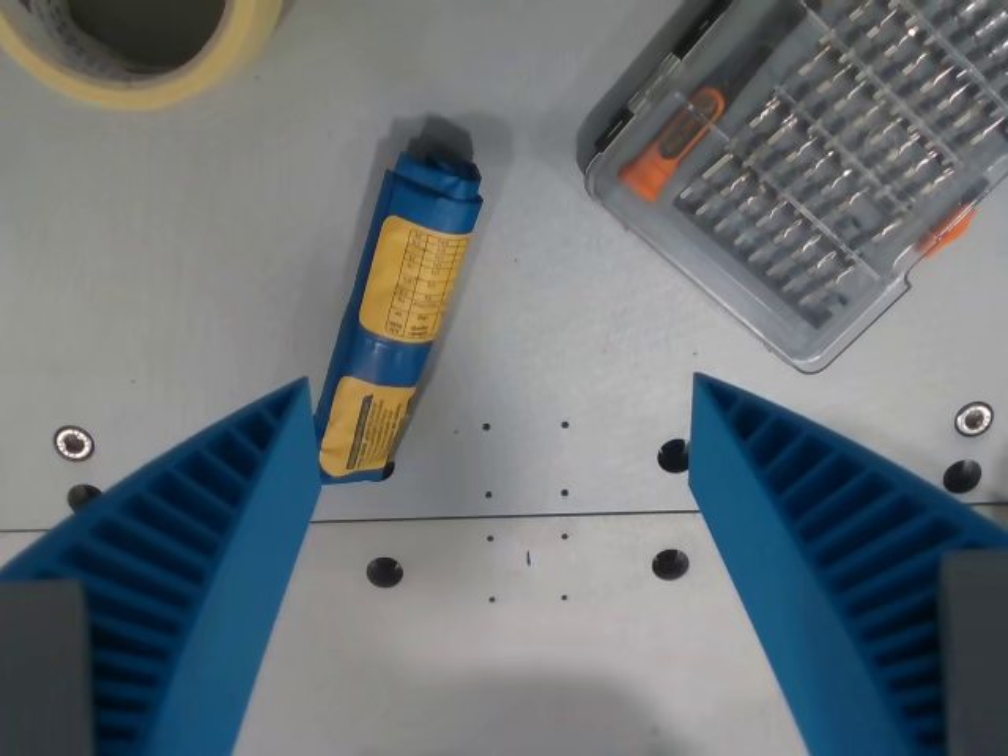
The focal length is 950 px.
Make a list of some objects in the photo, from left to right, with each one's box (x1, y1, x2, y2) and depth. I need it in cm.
masking tape roll: [0, 0, 284, 110], 32.6 cm
blue rolled plastic package: [315, 153, 482, 484], 36.2 cm
screwdriver bit set case: [586, 0, 1008, 373], 37.3 cm
orange screwdriver: [619, 2, 806, 203], 37.0 cm

